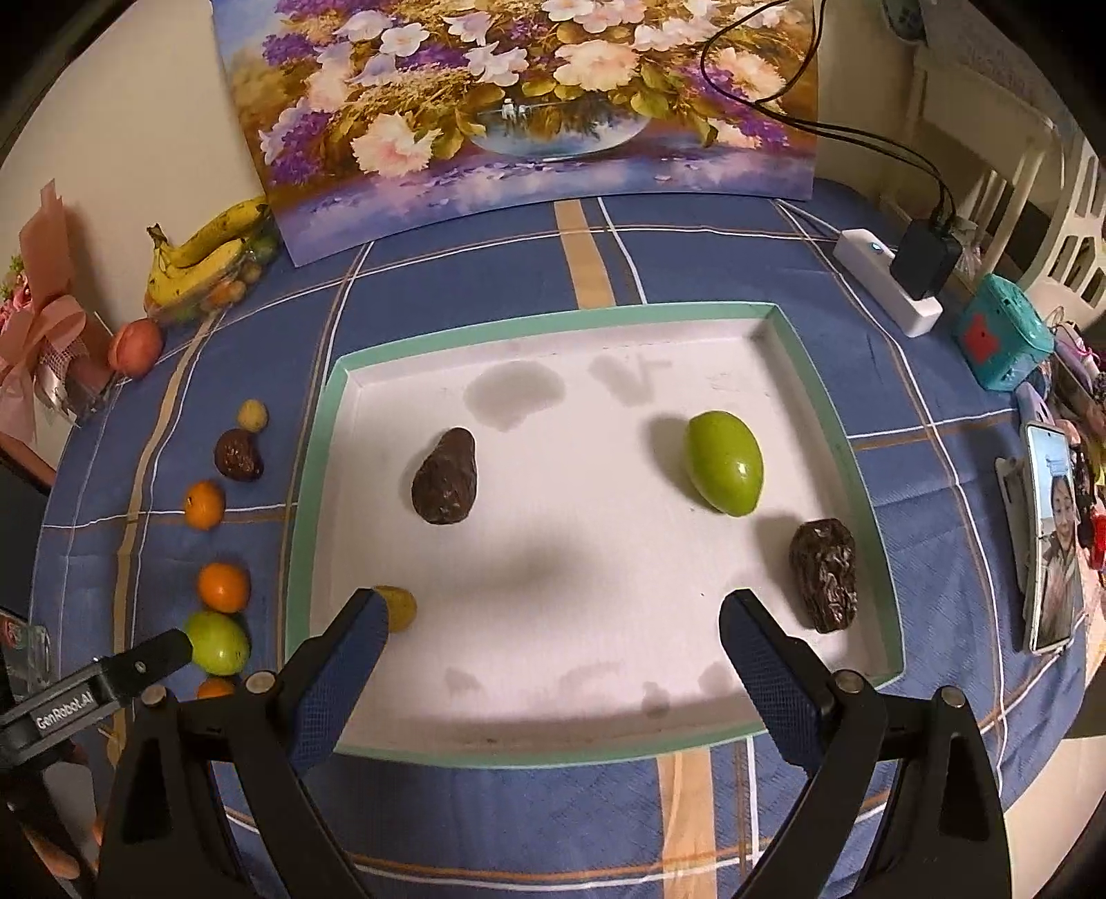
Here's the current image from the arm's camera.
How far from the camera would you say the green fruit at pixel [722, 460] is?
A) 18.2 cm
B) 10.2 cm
A
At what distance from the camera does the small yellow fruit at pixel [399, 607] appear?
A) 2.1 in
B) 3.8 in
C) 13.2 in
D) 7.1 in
D
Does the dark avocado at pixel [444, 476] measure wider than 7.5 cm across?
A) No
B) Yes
A
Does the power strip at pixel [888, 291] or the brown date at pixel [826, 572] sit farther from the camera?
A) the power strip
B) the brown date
A
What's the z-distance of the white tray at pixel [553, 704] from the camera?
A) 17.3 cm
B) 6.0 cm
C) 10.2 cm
A
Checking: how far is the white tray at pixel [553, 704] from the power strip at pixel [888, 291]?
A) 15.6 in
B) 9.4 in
A
